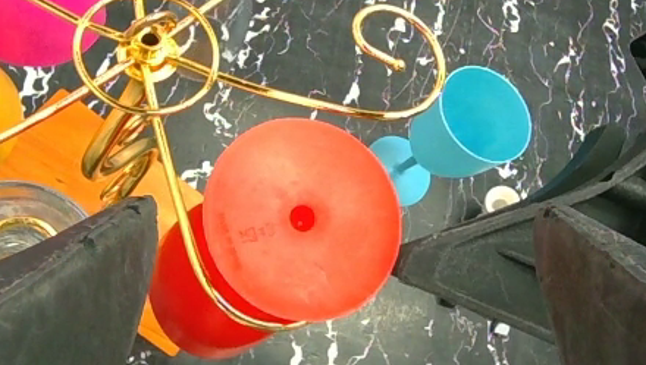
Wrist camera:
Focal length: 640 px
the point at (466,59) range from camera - 72 centimeters
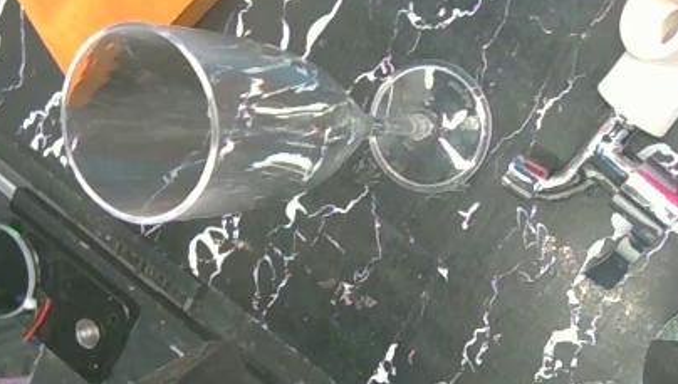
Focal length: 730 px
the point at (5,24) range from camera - 53 centimeters
